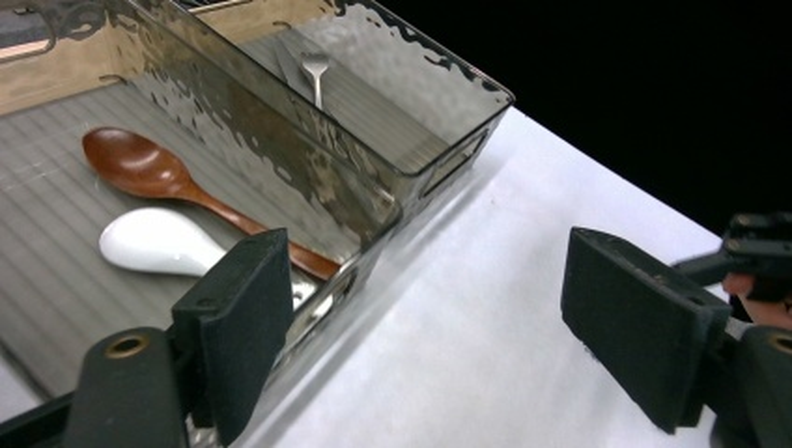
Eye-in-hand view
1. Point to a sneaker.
The camera can't see the sneaker from here.
2. Give the pixel coordinates of a brown spoon.
<150, 168>
3. Determine whether the white spoon is narrower than 17 millimeters. True or false?
False.
